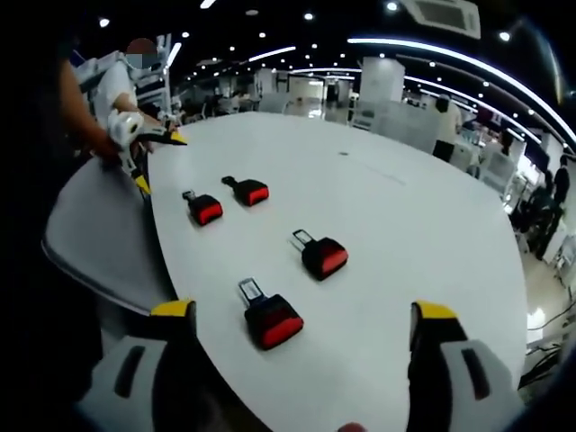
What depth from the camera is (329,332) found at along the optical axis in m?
0.181

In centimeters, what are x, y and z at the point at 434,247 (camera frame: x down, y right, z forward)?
(5.0, 26.2, 28.3)

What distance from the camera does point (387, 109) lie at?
100.0 centimetres

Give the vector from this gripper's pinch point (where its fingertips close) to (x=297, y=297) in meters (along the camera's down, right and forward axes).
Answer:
(0.032, 0.000, 0.092)

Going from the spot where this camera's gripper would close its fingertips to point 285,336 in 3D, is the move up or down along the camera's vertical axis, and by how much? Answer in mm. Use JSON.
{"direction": "down", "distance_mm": 56}

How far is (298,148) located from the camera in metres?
0.672

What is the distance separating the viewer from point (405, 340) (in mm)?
163

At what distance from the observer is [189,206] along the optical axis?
0.327m

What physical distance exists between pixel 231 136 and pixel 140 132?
1.992 ft

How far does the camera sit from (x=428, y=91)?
3.747 m

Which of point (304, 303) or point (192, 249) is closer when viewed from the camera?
point (304, 303)

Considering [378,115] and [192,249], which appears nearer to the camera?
[192,249]

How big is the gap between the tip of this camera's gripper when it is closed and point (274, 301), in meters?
0.070

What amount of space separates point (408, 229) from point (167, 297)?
1.376ft

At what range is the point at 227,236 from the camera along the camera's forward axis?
0.298 m

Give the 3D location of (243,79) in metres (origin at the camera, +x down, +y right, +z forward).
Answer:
(-4.516, -1.614, 4.732)

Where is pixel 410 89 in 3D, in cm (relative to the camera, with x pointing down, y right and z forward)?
(-412.9, 368.9, 408.3)

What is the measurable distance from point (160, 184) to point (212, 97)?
18.681 feet

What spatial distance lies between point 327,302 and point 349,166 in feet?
1.481

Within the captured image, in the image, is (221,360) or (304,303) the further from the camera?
(304,303)

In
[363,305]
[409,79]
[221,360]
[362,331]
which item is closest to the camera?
[221,360]

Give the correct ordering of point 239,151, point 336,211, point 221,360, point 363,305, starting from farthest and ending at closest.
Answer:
point 239,151 > point 336,211 > point 363,305 > point 221,360

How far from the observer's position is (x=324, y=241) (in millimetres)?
259

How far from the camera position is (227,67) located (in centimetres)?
440.1

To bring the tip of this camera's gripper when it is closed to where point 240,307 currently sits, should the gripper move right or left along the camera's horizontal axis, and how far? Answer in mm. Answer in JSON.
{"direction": "left", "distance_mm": 67}

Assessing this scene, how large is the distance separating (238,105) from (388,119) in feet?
16.098

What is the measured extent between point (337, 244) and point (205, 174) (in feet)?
1.397
